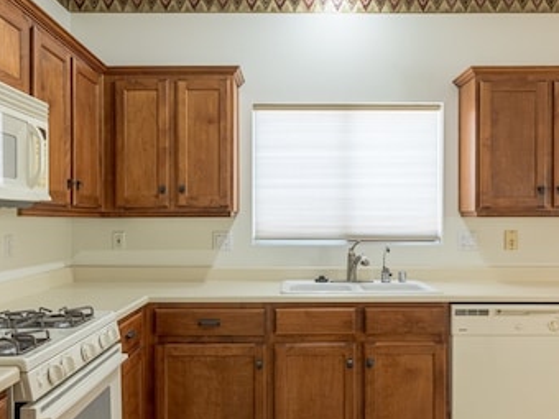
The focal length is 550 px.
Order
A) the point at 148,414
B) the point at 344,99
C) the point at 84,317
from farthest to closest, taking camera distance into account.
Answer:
the point at 344,99 → the point at 148,414 → the point at 84,317

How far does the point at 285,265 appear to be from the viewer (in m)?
3.37

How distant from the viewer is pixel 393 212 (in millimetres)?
3404

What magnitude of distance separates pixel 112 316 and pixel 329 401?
121cm

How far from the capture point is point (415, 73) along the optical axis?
3396 mm

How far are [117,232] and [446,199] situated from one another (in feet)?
6.69

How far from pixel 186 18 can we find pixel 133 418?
233 centimetres

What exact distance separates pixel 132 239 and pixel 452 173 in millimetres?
2020

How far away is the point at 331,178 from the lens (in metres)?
3.42

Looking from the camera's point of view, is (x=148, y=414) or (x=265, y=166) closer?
(x=148, y=414)

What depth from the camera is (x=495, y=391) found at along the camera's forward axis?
2733mm

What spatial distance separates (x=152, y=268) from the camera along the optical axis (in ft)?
11.0

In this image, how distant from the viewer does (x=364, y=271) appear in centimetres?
333

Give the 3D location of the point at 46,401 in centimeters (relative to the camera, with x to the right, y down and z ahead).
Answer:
(-65, 54, 154)

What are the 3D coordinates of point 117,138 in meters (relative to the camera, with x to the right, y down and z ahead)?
(-0.90, -0.39, 3.09)

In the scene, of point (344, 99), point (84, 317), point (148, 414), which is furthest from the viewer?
point (344, 99)

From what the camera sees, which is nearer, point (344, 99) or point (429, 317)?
point (429, 317)

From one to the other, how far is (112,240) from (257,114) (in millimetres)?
1187

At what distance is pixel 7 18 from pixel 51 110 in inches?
18.8

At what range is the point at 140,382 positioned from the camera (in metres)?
2.62

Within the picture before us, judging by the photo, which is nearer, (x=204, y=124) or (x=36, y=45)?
(x=36, y=45)

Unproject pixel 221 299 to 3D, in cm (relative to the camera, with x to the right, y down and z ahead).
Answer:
(-30, 46, 277)

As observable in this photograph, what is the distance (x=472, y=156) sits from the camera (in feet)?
10.3
